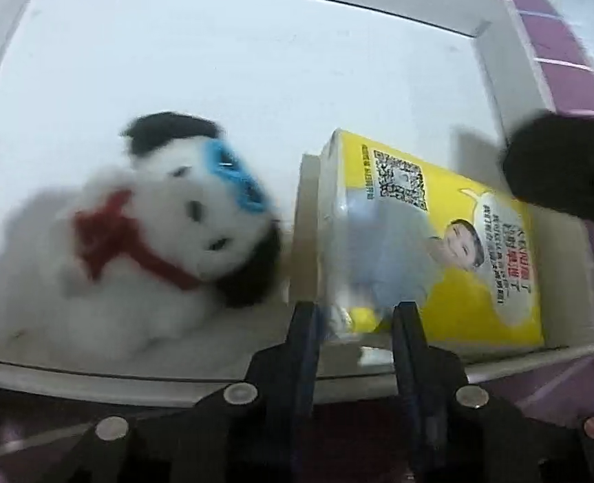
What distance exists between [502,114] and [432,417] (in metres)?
0.180

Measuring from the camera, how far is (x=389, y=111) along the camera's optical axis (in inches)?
7.32

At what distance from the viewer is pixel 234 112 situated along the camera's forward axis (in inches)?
6.52

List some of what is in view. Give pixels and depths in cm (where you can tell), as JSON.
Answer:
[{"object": "yellow tissue pack", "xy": [447, 251], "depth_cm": 13.5}, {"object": "plush dog", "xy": [164, 238]}]

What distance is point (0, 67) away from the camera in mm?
146

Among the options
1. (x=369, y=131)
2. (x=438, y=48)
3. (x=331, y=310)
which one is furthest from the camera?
(x=438, y=48)

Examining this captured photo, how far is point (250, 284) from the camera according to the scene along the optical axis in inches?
5.42

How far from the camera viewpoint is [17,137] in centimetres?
14.1

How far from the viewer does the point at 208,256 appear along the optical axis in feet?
0.413

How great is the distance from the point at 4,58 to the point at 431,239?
200 mm

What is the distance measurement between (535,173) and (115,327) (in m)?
0.130

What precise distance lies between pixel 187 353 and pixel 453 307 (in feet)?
0.296

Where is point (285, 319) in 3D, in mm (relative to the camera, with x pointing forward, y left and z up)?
(147, 4, -27)

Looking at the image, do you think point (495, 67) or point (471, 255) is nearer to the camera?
point (471, 255)

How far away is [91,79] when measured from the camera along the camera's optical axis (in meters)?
0.155

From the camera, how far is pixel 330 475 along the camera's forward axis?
0.410 ft

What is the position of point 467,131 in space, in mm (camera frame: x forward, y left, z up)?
(194, -85, 55)

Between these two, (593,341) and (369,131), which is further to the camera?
(369,131)
